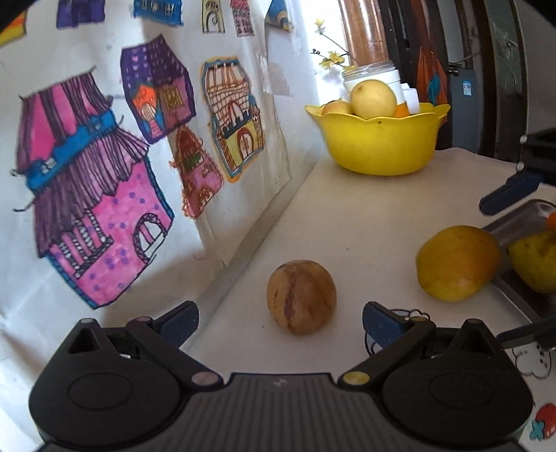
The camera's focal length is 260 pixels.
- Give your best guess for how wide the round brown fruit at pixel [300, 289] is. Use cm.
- About 4.6 cm across.
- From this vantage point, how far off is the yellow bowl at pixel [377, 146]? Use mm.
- Approximately 290 mm.
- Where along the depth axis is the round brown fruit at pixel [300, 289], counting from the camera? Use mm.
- I'd estimate 156 mm.
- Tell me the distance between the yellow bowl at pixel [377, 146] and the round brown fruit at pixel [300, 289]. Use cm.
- Close to 22.7 cm.
